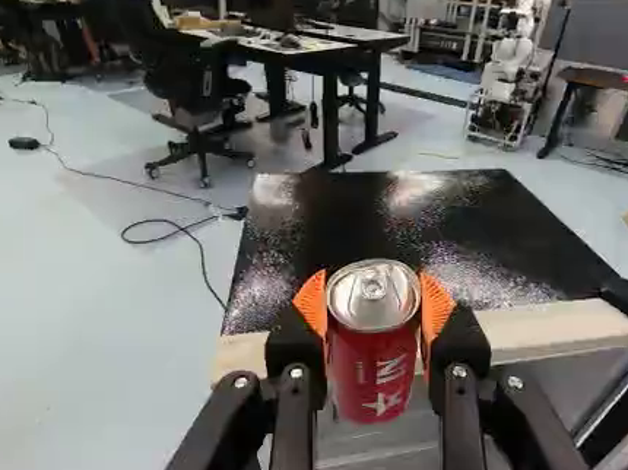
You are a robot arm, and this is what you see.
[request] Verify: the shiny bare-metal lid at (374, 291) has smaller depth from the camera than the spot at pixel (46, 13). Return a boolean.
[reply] true
